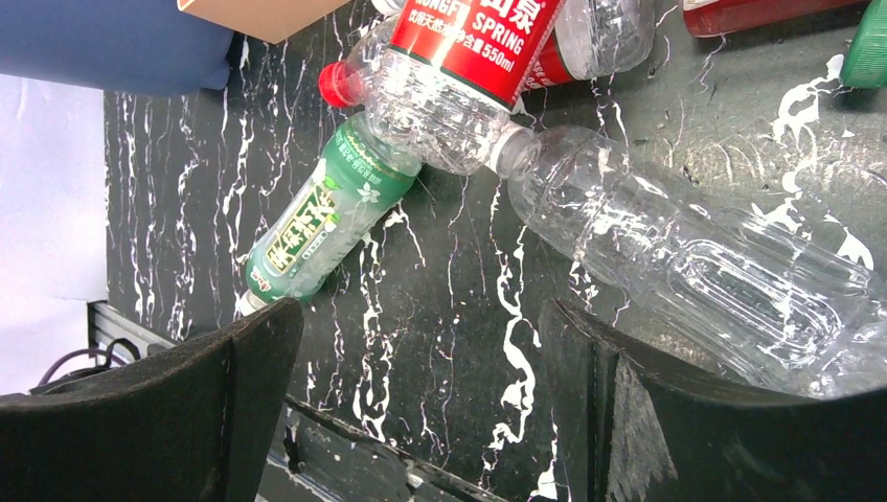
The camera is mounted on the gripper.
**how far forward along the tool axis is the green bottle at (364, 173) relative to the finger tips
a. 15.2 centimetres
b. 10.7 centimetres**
a.

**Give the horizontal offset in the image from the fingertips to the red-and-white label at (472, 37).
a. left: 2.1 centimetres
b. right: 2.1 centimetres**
b.

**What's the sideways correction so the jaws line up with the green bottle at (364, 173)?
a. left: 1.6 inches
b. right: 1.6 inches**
a.

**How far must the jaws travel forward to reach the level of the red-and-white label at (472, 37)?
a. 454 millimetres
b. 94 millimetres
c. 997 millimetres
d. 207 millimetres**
b.

